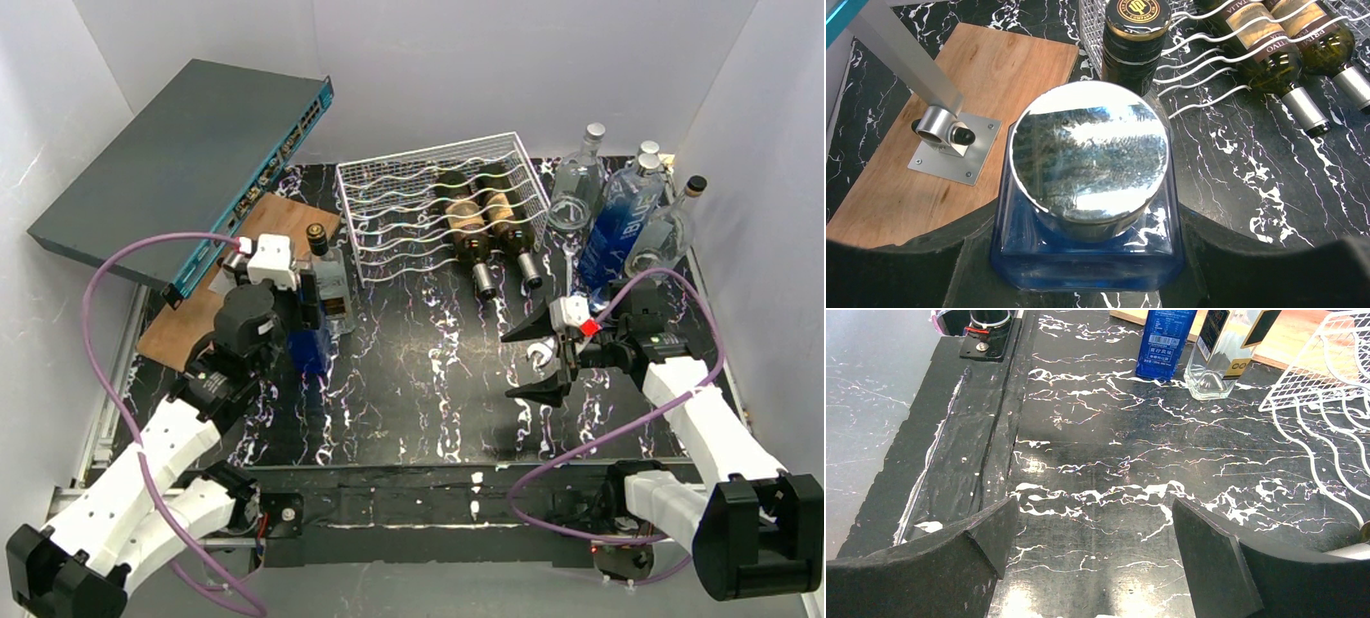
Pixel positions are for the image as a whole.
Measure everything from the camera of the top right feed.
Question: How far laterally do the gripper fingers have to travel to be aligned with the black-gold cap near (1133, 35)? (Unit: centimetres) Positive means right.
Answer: +2.0

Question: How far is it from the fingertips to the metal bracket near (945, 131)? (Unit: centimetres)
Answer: 25.6

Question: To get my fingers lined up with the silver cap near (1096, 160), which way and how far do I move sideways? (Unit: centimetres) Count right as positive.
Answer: +0.3

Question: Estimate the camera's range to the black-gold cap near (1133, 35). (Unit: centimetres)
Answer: 11.5

